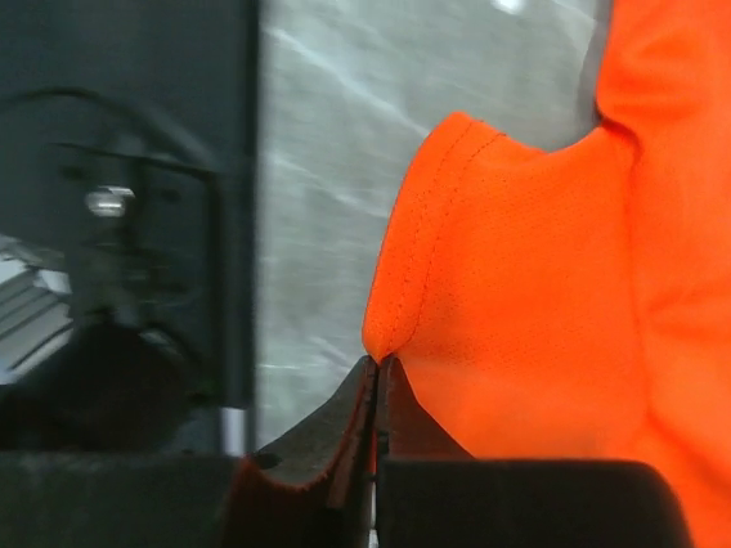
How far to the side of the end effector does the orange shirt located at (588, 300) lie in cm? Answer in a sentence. The arm's lateral step to align the jaws with the orange shirt located at (588, 300) is 7.0 cm right.
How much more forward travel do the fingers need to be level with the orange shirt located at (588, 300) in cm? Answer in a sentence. Projected onto the approach axis, the distance from the fingertips to the orange shirt located at (588, 300) comes to 3.1 cm.
